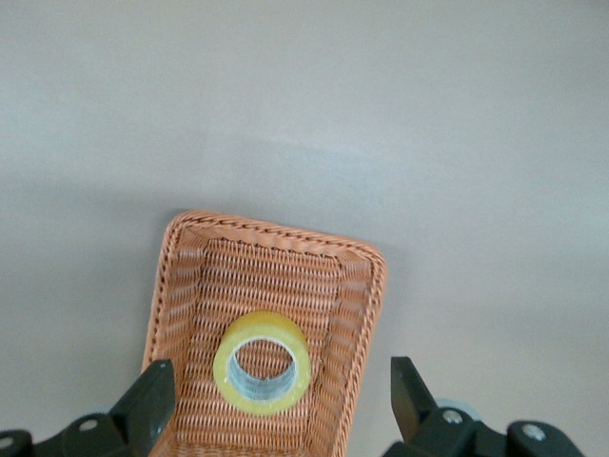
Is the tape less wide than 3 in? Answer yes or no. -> No
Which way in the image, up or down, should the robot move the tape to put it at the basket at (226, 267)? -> Up
